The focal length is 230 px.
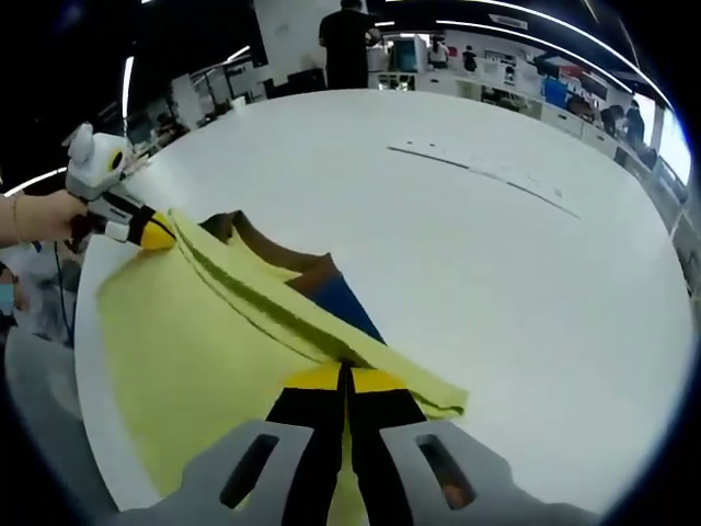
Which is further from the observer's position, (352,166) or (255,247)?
(352,166)

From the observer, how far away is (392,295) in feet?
0.49

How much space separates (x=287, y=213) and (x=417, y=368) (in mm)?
190

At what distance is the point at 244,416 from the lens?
104 mm

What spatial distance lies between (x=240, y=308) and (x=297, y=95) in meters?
1.19

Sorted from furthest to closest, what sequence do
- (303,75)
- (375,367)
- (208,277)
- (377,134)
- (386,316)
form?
(303,75) > (377,134) > (208,277) > (386,316) > (375,367)

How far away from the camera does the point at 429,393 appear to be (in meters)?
0.10

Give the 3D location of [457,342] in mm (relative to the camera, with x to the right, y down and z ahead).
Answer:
(66, 47, 122)

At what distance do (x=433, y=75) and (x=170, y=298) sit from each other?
227.3 centimetres

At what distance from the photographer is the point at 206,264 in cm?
18.6

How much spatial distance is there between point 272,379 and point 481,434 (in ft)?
0.41

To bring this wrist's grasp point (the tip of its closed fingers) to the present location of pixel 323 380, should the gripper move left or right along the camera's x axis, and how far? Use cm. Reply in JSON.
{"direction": "left", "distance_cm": 2.1}

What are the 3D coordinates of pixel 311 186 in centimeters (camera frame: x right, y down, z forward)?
(-4.0, -9.0, 25.8)

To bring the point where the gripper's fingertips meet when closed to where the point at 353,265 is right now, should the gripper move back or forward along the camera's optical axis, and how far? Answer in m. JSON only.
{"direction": "forward", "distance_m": 0.045}

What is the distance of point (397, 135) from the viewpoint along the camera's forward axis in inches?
13.36

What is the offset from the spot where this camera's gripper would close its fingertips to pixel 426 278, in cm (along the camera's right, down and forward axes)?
(4.5, -4.5, 2.7)

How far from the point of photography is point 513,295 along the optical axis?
0.13 metres

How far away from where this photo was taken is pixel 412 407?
0.07m

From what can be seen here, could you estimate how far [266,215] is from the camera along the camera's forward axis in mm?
235

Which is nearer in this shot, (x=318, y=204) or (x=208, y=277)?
(x=208, y=277)

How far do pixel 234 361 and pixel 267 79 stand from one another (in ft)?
12.00

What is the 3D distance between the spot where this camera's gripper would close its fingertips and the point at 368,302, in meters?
0.04

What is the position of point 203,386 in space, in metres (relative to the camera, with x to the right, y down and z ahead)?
(-0.095, 0.081, 0.118)

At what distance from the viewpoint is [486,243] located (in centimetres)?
16.6

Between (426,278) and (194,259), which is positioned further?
(194,259)

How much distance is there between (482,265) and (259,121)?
2.552 feet

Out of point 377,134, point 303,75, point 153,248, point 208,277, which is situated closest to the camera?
point 208,277
